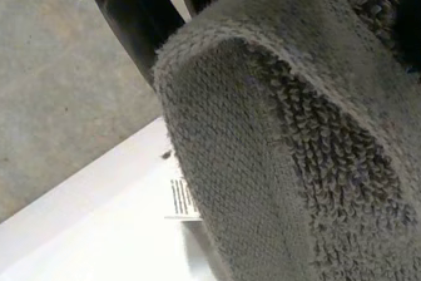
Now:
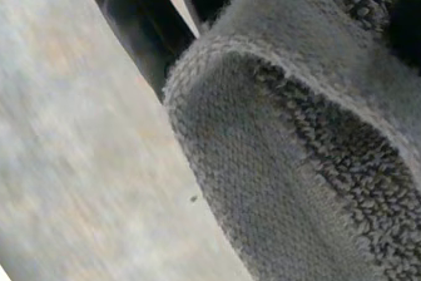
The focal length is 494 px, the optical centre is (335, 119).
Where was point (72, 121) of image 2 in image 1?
out of view
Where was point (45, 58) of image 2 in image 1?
out of view
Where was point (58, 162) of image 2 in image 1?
out of view
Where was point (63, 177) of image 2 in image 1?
out of view
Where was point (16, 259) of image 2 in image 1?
out of view
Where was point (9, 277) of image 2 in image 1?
out of view
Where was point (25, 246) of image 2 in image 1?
out of view
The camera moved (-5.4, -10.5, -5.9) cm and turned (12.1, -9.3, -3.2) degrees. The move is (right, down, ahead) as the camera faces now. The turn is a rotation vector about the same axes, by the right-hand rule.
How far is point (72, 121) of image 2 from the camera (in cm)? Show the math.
Same point in image 1: out of view, so can't triangulate
Depth ≈ 59.8 cm
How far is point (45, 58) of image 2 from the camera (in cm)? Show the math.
Same point in image 1: out of view, so can't triangulate
Depth ≈ 58.5 cm
